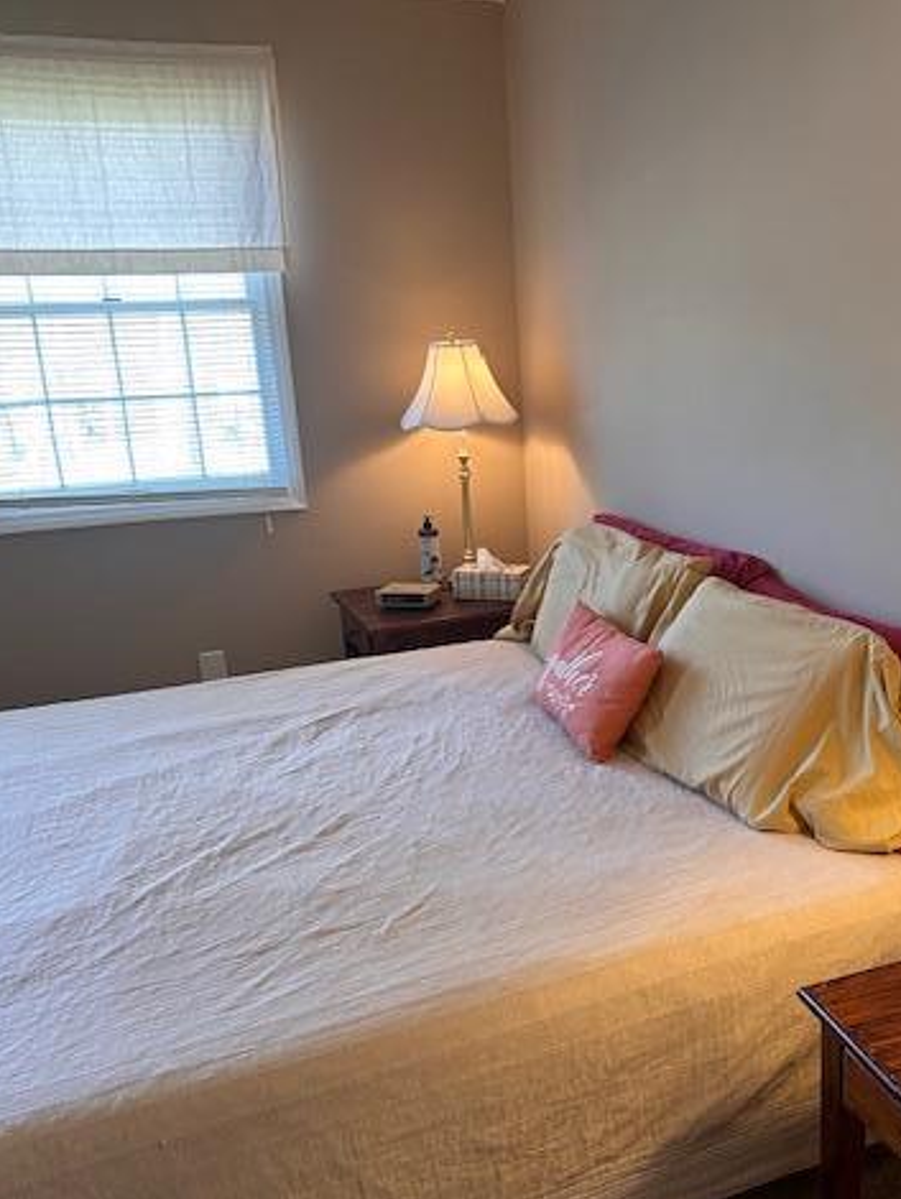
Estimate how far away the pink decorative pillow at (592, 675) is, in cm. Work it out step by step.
Opposite edges: (648, 643), (587, 759)
Physical span ≈ 29.2 cm
Span in the image = sqrt((648 - 587)^2 + (759 - 643)^2) = 131 px
Focal length ≈ 1110 px
Depth = focal length * physical span / span in the image = 1110 * 29.2 / 131 = 247.4 cm
